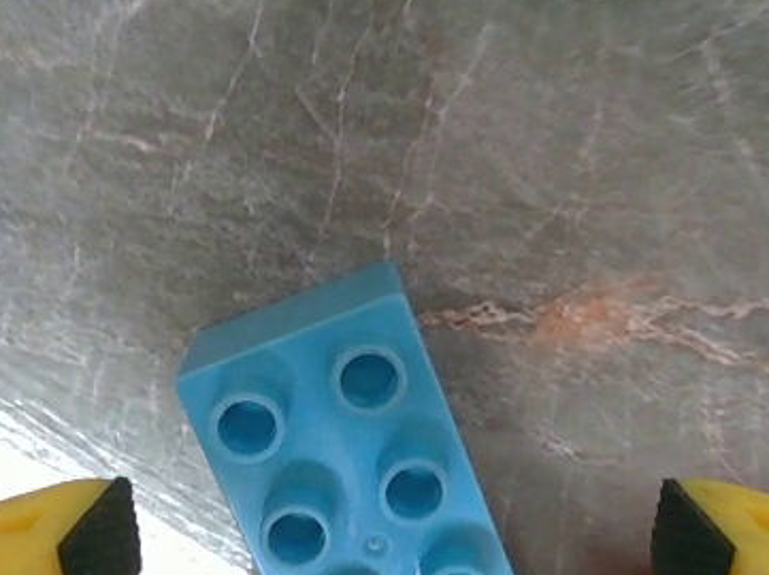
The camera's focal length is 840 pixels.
Input: is the blue lego at (x=314, y=403) right of your jaws?
Output: Nope.
Input: Would the fingertips overshoot the blue lego at (x=314, y=403) if the gripper advanced 3cm?
Output: Yep.
